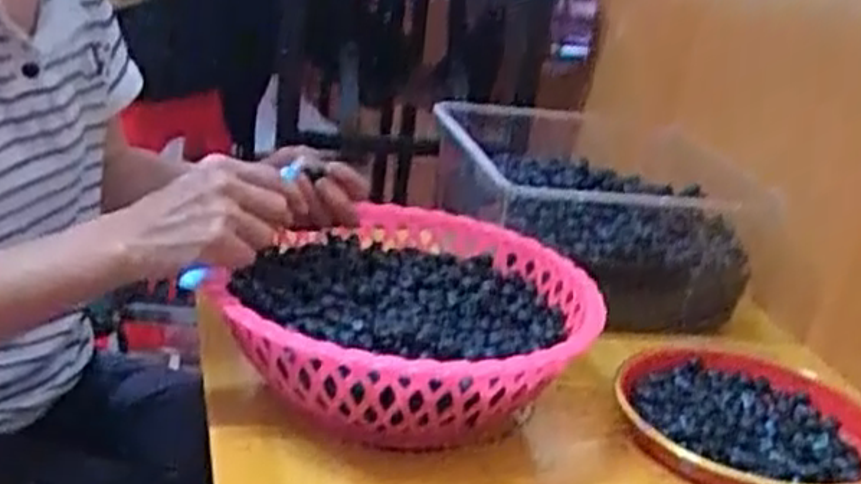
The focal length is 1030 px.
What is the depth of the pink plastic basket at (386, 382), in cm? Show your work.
Opposite edges: (204, 294), (603, 296)
Actual size ≈ 32.2 cm
Apparent size = sqrt((603 - 204)^2 + (296 - 294)^2) = 399 px
Depth = focal length * actual size / apparent size = 1030 * 32.2 / 399 = 83.1 cm
